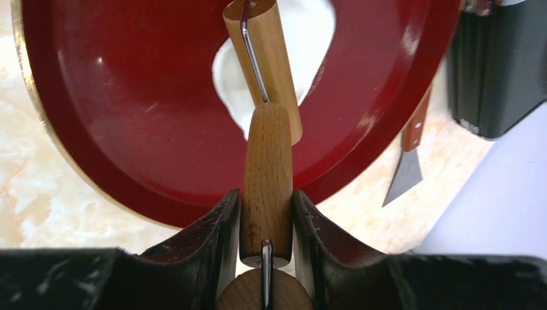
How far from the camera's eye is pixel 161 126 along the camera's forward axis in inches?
7.69

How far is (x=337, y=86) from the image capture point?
24.6 centimetres

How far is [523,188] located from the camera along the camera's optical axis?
0.49 m

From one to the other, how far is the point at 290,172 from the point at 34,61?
129 mm

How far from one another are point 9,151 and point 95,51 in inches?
3.14

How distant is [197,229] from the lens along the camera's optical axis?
0.298 ft

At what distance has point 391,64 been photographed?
0.26 m

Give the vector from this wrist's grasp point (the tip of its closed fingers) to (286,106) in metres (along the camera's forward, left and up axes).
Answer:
(0.029, -0.012, 0.053)

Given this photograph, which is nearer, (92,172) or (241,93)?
(92,172)

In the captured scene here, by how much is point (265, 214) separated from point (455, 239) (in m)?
0.66

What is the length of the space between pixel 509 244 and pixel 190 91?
63.7cm

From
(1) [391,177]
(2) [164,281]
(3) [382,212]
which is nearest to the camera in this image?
(2) [164,281]

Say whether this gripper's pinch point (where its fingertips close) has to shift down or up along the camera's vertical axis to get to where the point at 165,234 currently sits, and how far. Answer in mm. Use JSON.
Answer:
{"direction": "down", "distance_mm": 53}

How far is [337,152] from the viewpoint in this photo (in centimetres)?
30.2

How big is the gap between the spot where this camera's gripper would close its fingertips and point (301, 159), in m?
0.14

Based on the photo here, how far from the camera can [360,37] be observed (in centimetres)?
22.5

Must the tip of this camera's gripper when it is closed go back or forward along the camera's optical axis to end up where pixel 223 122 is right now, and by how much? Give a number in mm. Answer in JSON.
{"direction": "forward", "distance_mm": 68}

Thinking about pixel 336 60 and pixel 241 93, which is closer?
pixel 241 93

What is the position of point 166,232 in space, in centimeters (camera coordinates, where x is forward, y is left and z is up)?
(26.2, 10.1, -7.1)

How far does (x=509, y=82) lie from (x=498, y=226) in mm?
406

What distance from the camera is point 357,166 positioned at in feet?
0.99

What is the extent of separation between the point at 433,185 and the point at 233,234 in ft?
1.65

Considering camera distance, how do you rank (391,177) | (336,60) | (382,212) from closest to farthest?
(336,60)
(391,177)
(382,212)

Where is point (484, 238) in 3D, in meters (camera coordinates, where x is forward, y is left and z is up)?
(0.562, -0.429, -0.167)

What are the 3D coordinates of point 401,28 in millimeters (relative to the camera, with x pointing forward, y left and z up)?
(241, -111, 111)

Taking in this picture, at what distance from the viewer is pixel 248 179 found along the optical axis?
0.14 meters

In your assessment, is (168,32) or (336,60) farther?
(336,60)
